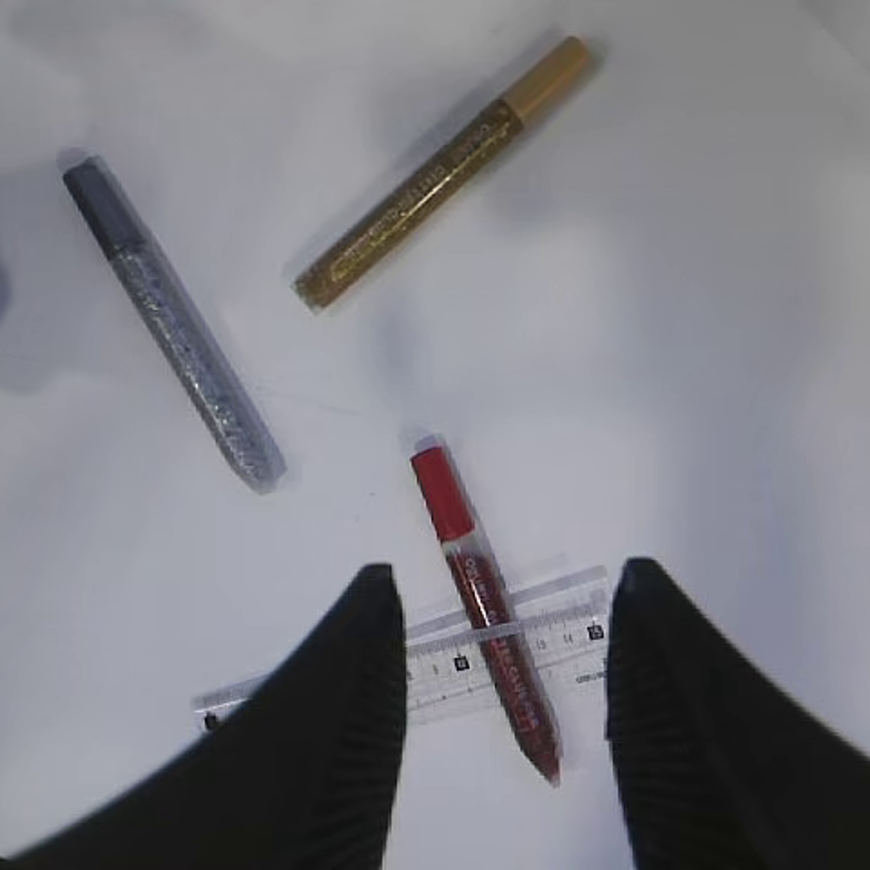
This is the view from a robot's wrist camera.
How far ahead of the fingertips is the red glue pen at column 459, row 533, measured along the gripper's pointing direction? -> 17.1 cm.
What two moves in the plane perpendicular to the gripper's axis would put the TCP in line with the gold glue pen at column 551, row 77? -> Right by 2.2 cm; up by 4.8 cm.
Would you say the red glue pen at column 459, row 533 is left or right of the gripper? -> Left.
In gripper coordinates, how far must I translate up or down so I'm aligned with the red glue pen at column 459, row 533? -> Down by 10.2 cm.
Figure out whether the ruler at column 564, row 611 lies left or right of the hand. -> Right.
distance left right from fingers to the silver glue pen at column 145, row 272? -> Left by 12.1 cm.
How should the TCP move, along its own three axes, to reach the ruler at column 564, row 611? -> Right by 2.5 cm; down by 13.0 cm; forward by 16.2 cm.
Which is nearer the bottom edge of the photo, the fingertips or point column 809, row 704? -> Point column 809, row 704.
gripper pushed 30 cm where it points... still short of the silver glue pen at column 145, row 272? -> No.
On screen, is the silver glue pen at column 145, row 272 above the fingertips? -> Yes.
